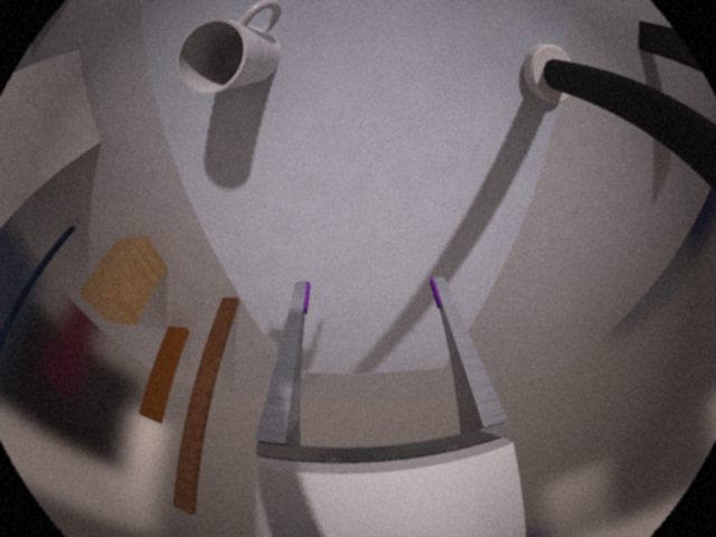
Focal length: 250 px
| depth order the spot at pixel (x=601, y=196) vs the spot at pixel (x=229, y=339) - farther | spot at pixel (x=229, y=339) |
| camera-to-mug at (x=226, y=50) distance (mm) | 189 |
| camera range to the spot at pixel (x=179, y=130) (mm) | 264 |
| the spot at pixel (x=317, y=317) distance from lens (mm) | 607 |
| point-to-point distance the spot at pixel (x=144, y=192)–the mug at (x=226, y=50) (mm) | 1363 |
| farther item, the spot at pixel (x=282, y=200) vs the spot at pixel (x=125, y=294) | spot at pixel (x=125, y=294) |
